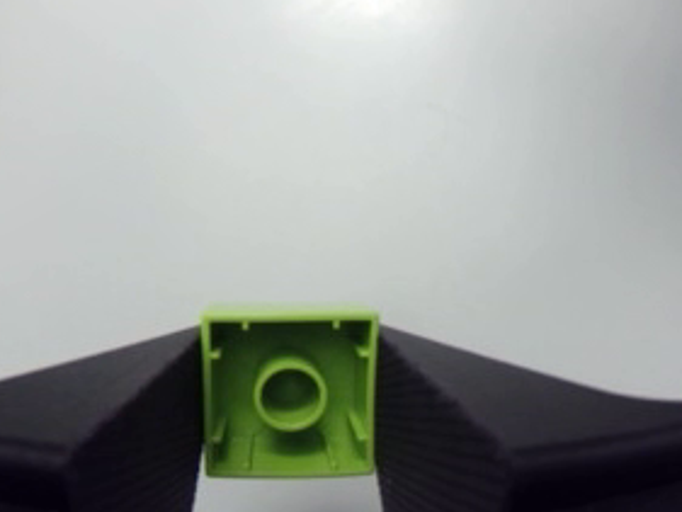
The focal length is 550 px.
Depth of point 353,285 from the viewer?
=> 19.3 centimeters
Report the depth value at point 673,202.
=> 18.8 centimeters
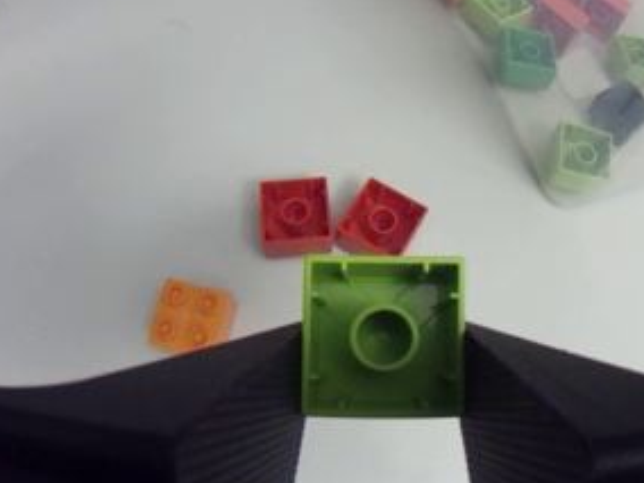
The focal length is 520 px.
Depth of point 280,418 from the viewer?
=> 8.4 centimeters
Report the depth value at point 107,348.
=> 23.2 centimeters
